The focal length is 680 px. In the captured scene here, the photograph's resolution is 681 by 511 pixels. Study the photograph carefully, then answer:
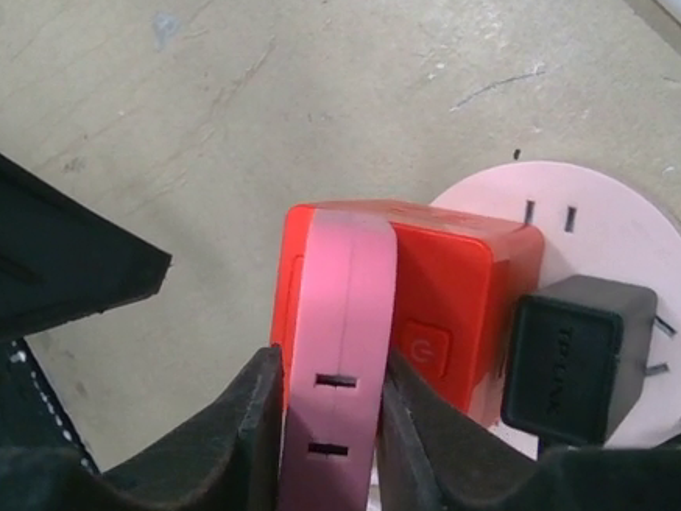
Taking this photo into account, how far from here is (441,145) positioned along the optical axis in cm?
25.5

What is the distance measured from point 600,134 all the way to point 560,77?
25mm

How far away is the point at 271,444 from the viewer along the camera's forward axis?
4.06 inches

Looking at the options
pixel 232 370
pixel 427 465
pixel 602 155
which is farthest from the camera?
pixel 232 370

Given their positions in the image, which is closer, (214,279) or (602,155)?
(602,155)

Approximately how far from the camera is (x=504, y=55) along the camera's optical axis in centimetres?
24.2

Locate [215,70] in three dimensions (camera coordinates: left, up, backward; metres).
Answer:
(0.056, 0.083, -0.300)

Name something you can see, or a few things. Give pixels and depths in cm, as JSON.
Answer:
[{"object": "red cube socket", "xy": [460, 276], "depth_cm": 15.7}, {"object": "pink plug", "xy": [338, 284], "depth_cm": 11.7}, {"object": "black adapter", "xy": [575, 354], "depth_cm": 16.9}]

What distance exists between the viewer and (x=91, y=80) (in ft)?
1.103

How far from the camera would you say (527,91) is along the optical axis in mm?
239

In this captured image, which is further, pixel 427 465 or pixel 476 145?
pixel 476 145

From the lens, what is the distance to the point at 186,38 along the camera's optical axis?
30.7 centimetres

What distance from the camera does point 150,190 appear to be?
323 mm

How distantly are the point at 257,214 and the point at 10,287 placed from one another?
0.134 meters

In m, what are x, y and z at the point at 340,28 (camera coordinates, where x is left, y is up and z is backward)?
(0.000, 0.092, -0.271)

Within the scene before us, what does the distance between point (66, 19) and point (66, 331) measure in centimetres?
16.2

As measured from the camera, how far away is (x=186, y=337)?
319 mm

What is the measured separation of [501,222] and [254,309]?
12.1 cm
